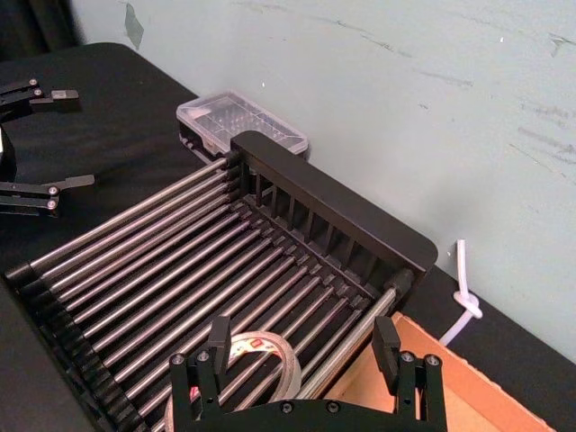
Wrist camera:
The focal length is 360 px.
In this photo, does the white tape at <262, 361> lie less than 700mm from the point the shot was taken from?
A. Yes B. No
A
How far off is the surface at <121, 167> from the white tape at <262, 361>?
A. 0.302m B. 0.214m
A
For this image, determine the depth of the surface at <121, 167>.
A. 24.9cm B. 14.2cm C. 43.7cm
C
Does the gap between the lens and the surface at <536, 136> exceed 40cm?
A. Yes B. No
B
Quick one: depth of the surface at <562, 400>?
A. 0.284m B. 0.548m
A
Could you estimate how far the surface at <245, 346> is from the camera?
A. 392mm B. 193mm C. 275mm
C
